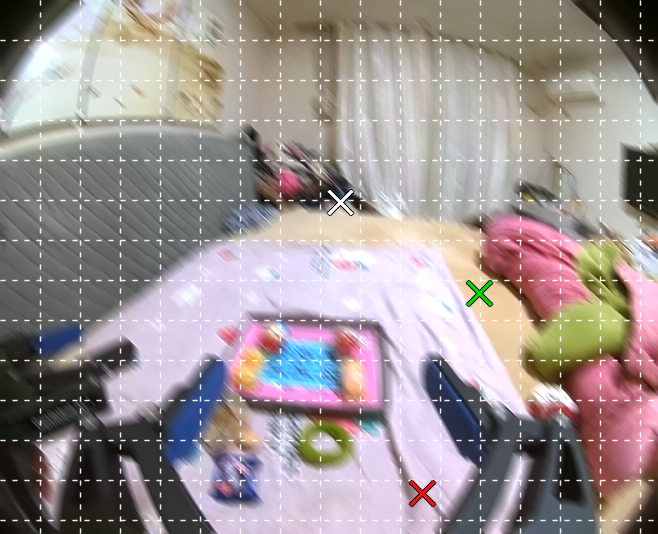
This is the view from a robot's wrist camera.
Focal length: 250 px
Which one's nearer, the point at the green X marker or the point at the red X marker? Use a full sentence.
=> Of the point at the green X marker and the point at the red X marker, the lower depth value goes to the point at the red X marker.
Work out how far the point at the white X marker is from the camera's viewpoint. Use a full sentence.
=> As far as I can tell, the point at the white X marker is 208.2 centimeters from the camera.
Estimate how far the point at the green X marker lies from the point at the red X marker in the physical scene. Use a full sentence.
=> The segment joining the point at the red X marker and the point at the green X marker has a length of 67.3 centimeters.
